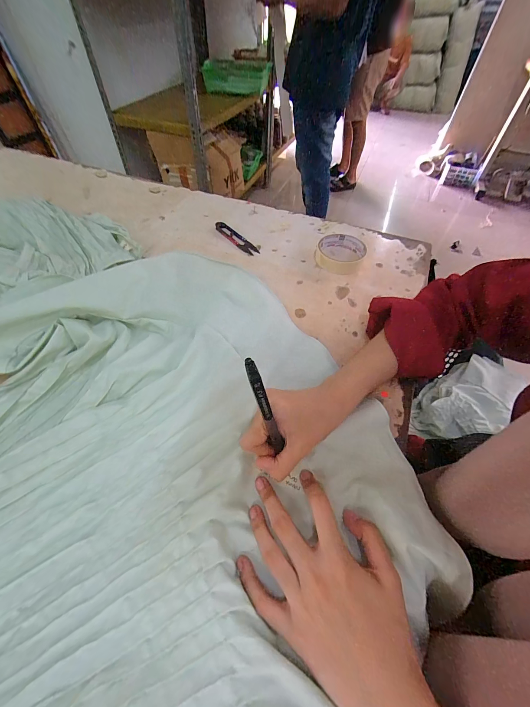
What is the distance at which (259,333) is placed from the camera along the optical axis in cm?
36.0

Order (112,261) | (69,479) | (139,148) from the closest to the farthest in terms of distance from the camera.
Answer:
(69,479) < (112,261) < (139,148)

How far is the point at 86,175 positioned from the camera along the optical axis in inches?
25.77

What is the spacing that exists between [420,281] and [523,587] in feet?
1.30

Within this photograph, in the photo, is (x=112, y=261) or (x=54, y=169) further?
(x=54, y=169)

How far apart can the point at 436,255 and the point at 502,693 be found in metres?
2.09

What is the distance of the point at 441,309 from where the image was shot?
324mm

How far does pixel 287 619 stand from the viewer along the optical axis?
0.681 feet

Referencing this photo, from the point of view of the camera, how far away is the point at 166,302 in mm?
377

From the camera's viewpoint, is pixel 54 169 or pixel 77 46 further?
pixel 77 46

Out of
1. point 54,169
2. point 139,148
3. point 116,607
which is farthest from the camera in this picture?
point 139,148

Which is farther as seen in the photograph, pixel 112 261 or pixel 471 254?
pixel 471 254

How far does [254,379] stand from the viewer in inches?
8.36

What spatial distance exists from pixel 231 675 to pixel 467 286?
40.6 cm

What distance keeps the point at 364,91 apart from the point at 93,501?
2472mm

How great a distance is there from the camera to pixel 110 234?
0.47 meters

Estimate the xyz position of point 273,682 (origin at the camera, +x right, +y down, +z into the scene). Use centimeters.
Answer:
(0.6, 22.4, 19.0)

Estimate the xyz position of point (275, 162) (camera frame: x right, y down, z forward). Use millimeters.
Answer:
(94, -1684, 2461)

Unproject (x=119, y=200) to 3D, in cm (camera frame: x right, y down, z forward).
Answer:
(-31.0, -32.6, 59.5)

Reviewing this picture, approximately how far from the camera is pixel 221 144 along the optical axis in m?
1.59

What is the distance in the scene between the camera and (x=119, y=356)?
0.34m

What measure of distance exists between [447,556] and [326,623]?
111 mm

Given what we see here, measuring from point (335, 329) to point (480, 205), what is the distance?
250.6 cm
